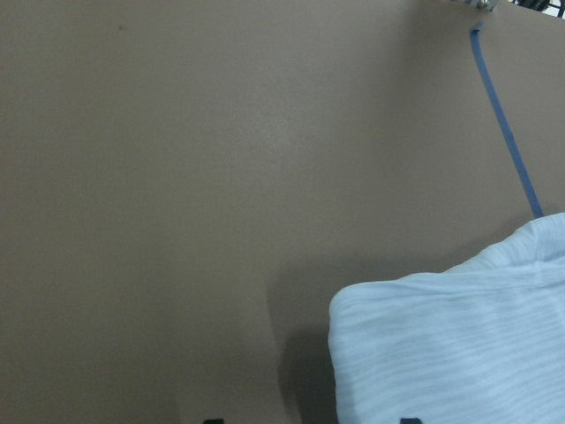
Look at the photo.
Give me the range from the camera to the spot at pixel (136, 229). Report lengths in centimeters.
That's 18.8cm.
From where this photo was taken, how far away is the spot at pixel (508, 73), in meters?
It's 0.349m away.
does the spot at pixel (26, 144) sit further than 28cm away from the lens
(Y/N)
N
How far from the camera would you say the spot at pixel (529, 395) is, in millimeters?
Depth: 210mm.
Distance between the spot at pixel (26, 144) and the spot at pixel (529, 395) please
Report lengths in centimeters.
Looks like 27.4cm.
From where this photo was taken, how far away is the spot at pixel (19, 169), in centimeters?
Roughly 18.1cm.
